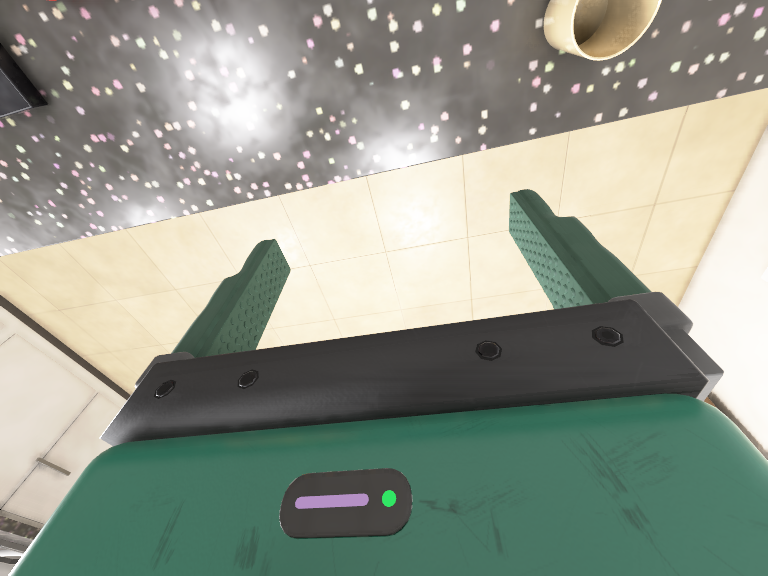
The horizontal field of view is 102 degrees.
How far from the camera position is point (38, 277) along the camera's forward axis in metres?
1.70

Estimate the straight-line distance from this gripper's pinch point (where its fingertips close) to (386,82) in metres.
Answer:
0.28

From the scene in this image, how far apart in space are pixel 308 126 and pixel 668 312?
0.39 meters

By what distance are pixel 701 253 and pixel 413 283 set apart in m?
1.39

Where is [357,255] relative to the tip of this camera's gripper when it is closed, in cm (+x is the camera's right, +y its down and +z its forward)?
(-13.6, -13.7, 140.3)

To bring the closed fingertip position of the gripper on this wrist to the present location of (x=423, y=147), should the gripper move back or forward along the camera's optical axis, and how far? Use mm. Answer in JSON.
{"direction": "forward", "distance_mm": 232}

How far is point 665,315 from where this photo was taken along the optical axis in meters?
0.07

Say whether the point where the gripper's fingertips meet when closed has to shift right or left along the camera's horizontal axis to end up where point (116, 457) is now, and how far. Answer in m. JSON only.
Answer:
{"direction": "left", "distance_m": 0.053}

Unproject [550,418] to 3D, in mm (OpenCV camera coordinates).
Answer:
(25, 20, 47)

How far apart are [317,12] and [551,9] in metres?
0.22

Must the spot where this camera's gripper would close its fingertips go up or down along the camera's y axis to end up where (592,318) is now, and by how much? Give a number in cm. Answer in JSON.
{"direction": "down", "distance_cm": 3.2}

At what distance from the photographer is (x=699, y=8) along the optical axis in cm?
29.7

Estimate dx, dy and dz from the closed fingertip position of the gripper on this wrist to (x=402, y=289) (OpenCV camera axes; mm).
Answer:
(98, 34, 1533)

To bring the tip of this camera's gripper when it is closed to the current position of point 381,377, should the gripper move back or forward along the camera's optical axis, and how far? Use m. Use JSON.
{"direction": "back", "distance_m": 0.091}

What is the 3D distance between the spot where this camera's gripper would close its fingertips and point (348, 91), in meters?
0.28

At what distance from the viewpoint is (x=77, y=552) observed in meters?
0.05

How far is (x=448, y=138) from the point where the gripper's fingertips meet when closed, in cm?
28.3

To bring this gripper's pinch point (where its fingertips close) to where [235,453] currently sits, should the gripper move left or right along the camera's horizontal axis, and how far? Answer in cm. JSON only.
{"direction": "left", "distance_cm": 2.8}

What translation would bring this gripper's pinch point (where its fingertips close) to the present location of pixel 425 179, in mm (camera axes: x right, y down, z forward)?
(172, -432, 1155)

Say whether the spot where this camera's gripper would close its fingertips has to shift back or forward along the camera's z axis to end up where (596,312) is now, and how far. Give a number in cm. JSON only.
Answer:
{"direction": "back", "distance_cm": 9.0}
